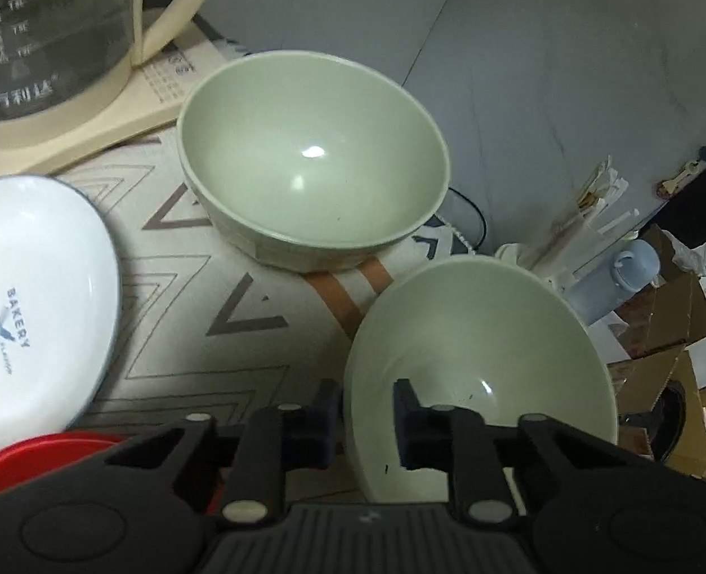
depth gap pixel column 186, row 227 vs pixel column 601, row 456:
17.1 cm
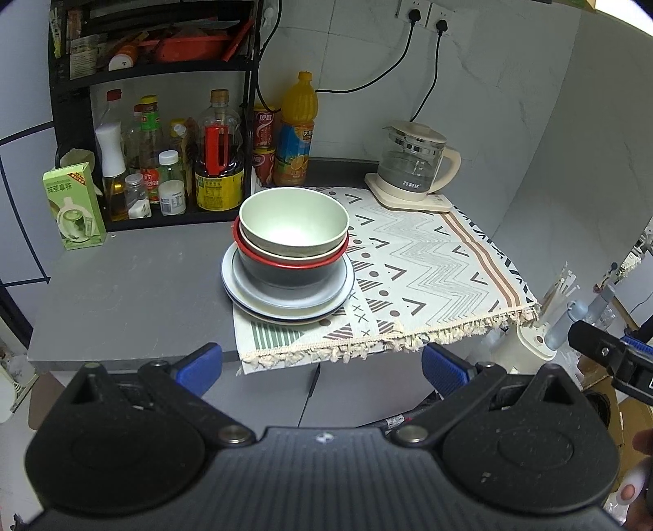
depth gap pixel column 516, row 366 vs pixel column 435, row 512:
87.5 cm
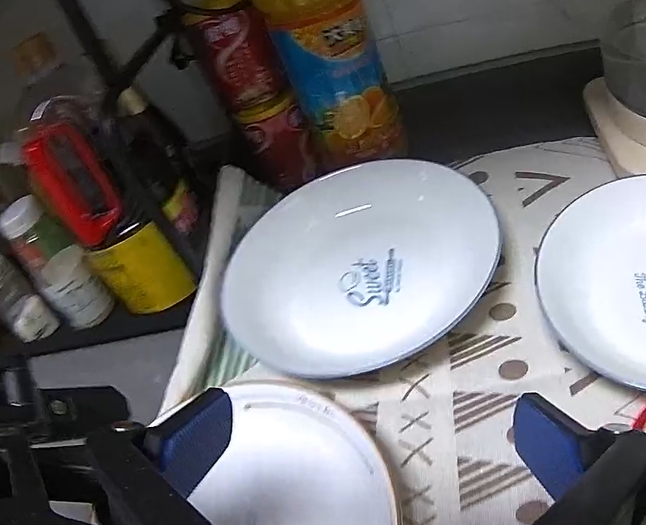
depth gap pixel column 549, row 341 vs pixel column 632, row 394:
4.5 cm
